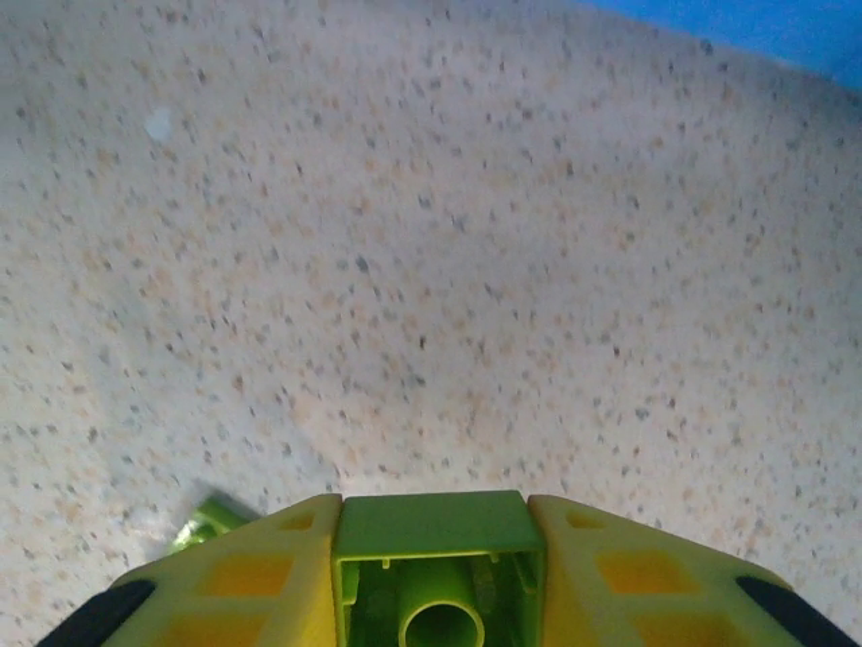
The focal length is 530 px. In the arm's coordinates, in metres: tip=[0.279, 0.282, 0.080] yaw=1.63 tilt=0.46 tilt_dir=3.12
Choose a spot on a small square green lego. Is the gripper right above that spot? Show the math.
Small square green lego: pixel (433, 569)
Spot straight below the gripper: (440, 524)
Gap right in the picture ≈ -0.002 m
Gap up in the picture ≈ -0.003 m
Picture right, in the arm's axes = (cos(yaw), sin(yaw)) = (cos(1.63), sin(1.63)) = (-0.059, 0.998)
Picture up, in the arm's axes = (-sin(yaw), cos(yaw)) = (-0.998, -0.059)
Move = gap right × picture right + gap up × picture up = -0.002 × (-0.059, 0.998) + (-0.003) × (-0.998, -0.059) = (0.003, -0.002) m
New position = tip + move = (0.279, 0.282) + (0.003, -0.002) = (0.282, 0.280) m
Distance to move = √(0.003² + (-0.002)²) = 0.004 m
Lined up (within 0.02 m)? 0.004 < 0.02, so yes
